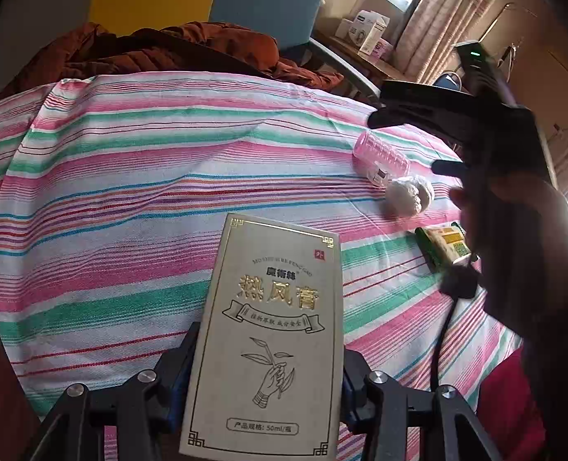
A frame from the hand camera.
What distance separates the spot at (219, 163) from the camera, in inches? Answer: About 7.5 inches from the camera.
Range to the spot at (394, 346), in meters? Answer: 0.160 meters or so.
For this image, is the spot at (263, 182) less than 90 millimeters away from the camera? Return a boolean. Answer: False
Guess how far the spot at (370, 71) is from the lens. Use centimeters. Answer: That's 77.9 centimeters.
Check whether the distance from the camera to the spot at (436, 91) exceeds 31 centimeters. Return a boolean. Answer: False
